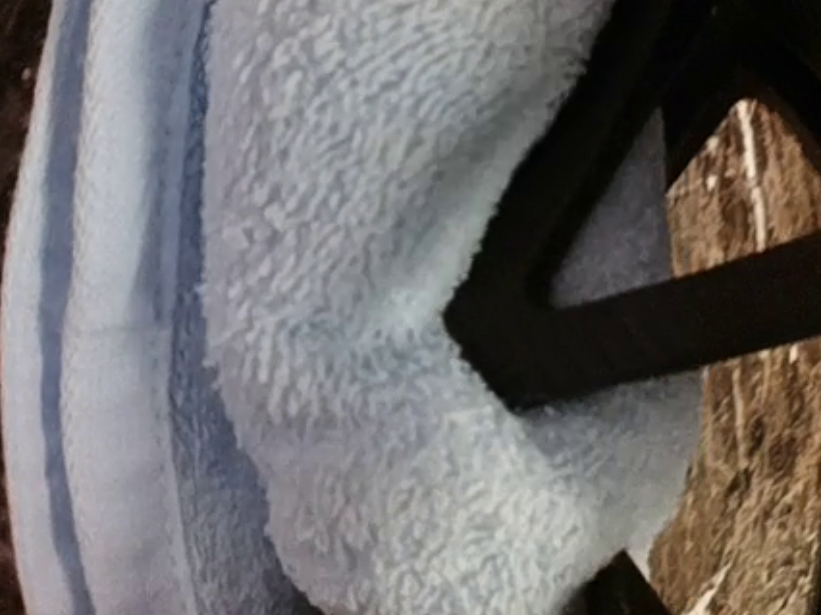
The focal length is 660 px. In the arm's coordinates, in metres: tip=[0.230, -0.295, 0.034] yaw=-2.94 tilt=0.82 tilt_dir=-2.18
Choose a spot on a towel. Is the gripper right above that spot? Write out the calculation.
Towel: pixel (317, 39)
Where the gripper would land: (414, 537)
Gap right in the image ≈ -0.037 m
Gap up in the image ≈ 0.069 m
Image right, in the arm's axes = (cos(yaw), sin(yaw)) = (cos(-2.94), sin(-2.94)) = (-0.980, -0.200)
Image up, in the arm's axes = (-sin(yaw), cos(yaw)) = (0.200, -0.980)
Move = gap right * image right + gap up * image up = -0.037 * (-0.980, -0.200) + 0.069 * (0.200, -0.980) = (0.050, -0.060) m
New position = tip + move = (0.230, -0.295) + (0.050, -0.060) = (0.280, -0.355) m
Distance to move = sqrt(0.050^2 + (-0.060)^2) = 0.078 m
Lined up (within 0.02 m)? 0.078 >= 0.02, so no
